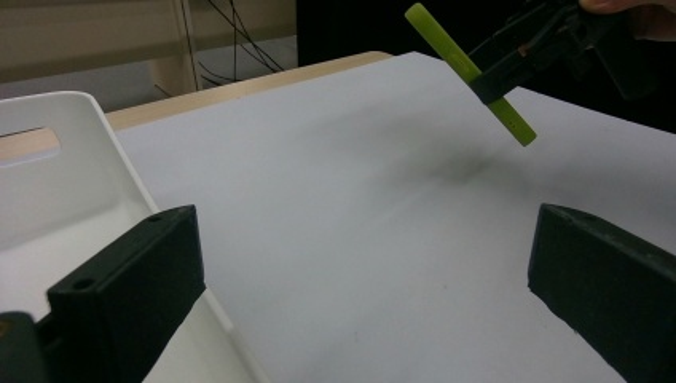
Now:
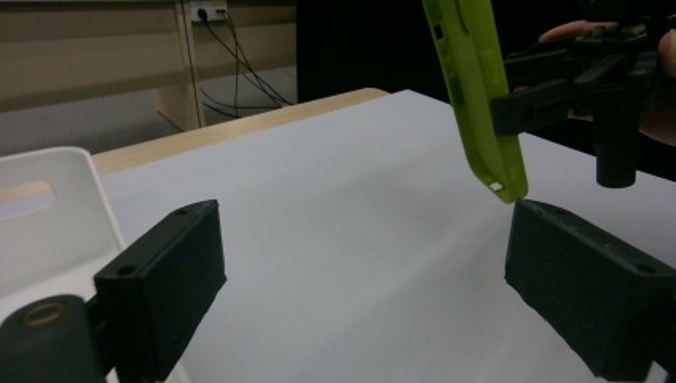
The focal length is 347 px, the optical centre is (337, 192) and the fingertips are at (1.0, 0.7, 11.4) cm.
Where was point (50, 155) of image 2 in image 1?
[54, 99]
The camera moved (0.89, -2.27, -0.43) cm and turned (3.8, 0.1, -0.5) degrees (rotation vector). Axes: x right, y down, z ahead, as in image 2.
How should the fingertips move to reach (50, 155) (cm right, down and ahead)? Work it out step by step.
Same point in image 1: (54, 99)
Lens distortion: small
Corrected for the turn = (54, 99) rotated by (-3.8, -0.1, 0.5) degrees = (58, 121)
Shift in y = 121 - 155 = -34 px
Pixels from centre = 121 - 192 = -71 px
Depth = (focal length * move down - pixels from centre * move ahead) / shift = (347 * (-2.27) - (-71) * (-0.43)) / (-34) = (-787.69 - 30.53) / (-34) = -818.22 / (-34) = 24.1 cm
Right of the camera ~ -20.2 cm
Down from the camera ~ -2.6 cm
From the fingertips = (right, down, depth) - fingertips = (-20.2, -2.6, 24.1) - (1.0, 0.7, 11.4) = (-21.2, -3.3, 12.7) cm
Would the fingertips close on that exact spot? no
